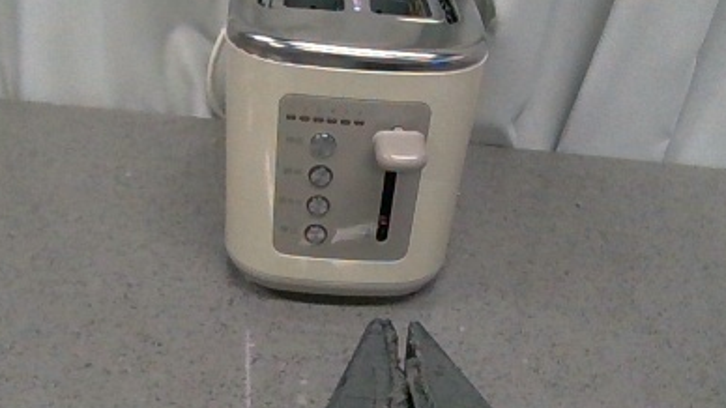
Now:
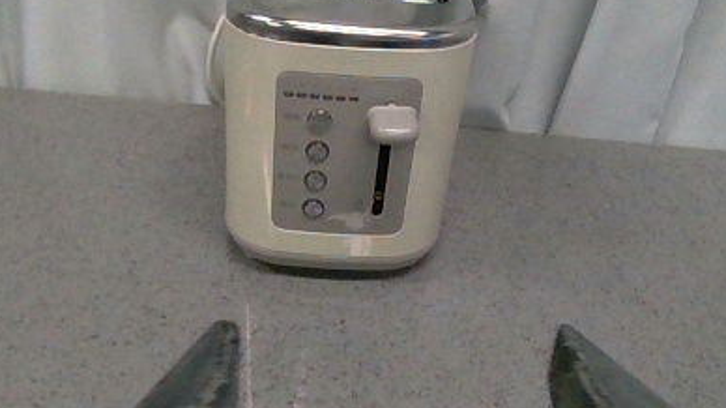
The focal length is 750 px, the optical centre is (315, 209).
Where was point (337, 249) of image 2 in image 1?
[340, 275]
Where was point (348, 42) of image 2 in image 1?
[354, 64]
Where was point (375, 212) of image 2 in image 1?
[379, 238]
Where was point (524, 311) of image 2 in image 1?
[533, 340]
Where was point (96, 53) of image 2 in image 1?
[94, 64]
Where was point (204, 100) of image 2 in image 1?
[204, 113]
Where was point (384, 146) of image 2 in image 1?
[390, 173]
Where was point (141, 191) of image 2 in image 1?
[138, 209]
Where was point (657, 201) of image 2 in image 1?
[668, 222]
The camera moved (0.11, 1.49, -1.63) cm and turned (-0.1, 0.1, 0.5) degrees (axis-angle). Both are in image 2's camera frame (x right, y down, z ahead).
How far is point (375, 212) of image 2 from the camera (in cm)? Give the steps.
Same point in image 1: (379, 238)
Lens distortion: small
Without the rotation = (379, 238) rotated by (0.1, -0.1, -0.5) degrees = (378, 236)
Disparity in y = 236 - 212 = 24 px
Pixels from centre = 236 - 209 = 27 px
Depth = (focal length × move down - pixels from centre × move ahead) / disparity = (750 × 1.49 - 27 × (-1.63)) / 24 = (1117.5 - (-44.01)) / 24 = 1161.51 / 24 = 48.4 cm
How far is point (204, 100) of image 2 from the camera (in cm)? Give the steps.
Same point in image 1: (204, 113)
Lens distortion: small
Without the rotation = (204, 113) rotated by (0.1, -0.1, -0.5) degrees = (202, 113)
Disparity in y = 113 - 100 = 13 px
Pixels from centre = 113 - 209 = -96 px
Depth = (focal length × move down - pixels from centre × move ahead) / disparity = (750 × 1.49 - (-96) × (-1.63)) / 13 = (1117.5 - 156.48) / 13 = 961.02 / 13 = 73.9 cm
